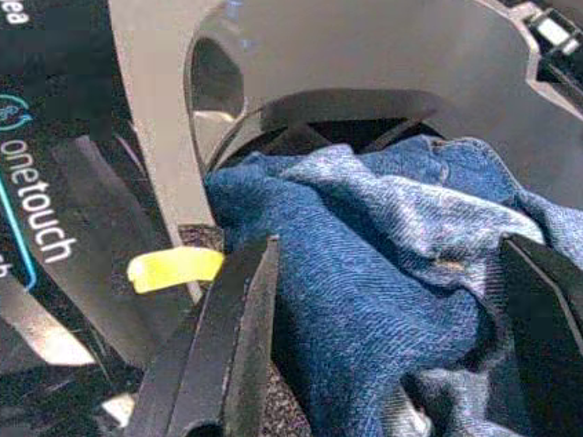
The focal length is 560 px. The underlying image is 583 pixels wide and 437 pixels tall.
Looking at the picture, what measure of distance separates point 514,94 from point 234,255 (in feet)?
0.95

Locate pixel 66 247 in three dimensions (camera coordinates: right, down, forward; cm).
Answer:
(-4.3, 0.5, 11.1)

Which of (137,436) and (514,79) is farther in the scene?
(514,79)

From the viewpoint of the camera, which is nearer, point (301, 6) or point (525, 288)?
point (525, 288)

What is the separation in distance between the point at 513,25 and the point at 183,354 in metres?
0.31

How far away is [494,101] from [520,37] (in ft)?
0.14

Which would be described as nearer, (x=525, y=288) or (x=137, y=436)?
(x=137, y=436)

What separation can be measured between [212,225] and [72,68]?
5.3cm

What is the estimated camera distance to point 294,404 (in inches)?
4.35

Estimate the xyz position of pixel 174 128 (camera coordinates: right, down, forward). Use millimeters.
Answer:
(-30, -23, 145)

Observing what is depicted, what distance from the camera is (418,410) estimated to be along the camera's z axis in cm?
11.5

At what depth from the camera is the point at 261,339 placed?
0.09m

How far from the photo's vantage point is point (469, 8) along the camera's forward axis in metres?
0.31

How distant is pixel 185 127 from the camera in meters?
0.15

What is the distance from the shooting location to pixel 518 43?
31.8 centimetres

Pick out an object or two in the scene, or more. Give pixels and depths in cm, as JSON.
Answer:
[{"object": "denim", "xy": [374, 200], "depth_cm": 13.2}, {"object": "glossy control panel", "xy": [17, 200], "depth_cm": 11.5}, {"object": "yellow tag", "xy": [174, 265], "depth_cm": 11.2}]

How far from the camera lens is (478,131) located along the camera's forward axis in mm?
355

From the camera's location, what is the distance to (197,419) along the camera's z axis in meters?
0.07
